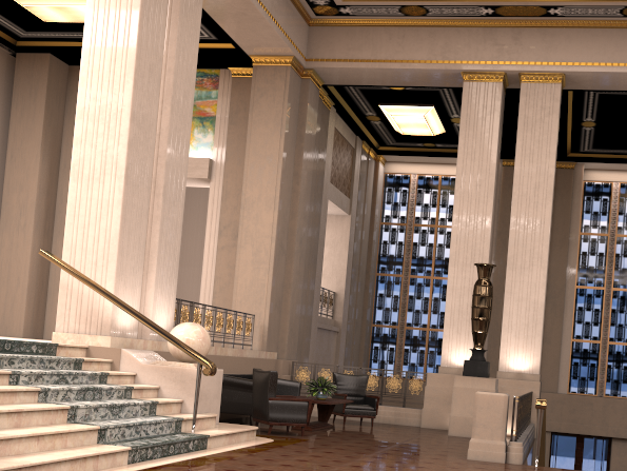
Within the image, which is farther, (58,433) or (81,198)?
(81,198)

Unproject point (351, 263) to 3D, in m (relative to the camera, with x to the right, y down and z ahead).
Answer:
(0.91, 0.68, 22.22)

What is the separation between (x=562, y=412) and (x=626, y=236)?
15.5 feet

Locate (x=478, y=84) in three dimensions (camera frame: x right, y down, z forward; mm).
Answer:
(2951, -2666, 16722)

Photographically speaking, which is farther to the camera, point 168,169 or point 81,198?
point 168,169

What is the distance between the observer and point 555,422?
21.5m

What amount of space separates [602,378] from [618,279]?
2.49 m

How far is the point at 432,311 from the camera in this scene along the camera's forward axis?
77.7ft

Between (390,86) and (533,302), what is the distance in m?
5.14

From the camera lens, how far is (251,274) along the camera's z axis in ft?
54.3

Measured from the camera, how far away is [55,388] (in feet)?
27.6

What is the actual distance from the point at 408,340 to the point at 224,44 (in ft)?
32.2

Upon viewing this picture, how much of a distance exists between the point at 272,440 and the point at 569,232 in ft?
44.5

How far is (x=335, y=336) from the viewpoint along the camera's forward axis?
21.4 meters

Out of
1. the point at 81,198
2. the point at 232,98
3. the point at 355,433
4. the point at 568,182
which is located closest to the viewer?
the point at 81,198

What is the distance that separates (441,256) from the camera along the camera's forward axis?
23.8 meters

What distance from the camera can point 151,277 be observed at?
11.9 meters

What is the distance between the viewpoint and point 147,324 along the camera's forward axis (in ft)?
32.7

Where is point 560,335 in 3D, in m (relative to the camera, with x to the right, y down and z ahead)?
(6.00, 2.42, 22.15)

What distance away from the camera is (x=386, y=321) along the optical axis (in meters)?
23.9

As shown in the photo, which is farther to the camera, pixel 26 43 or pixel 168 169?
pixel 26 43

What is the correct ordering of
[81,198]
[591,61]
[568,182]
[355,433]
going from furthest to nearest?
1. [568,182]
2. [591,61]
3. [355,433]
4. [81,198]

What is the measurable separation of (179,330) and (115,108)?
271cm
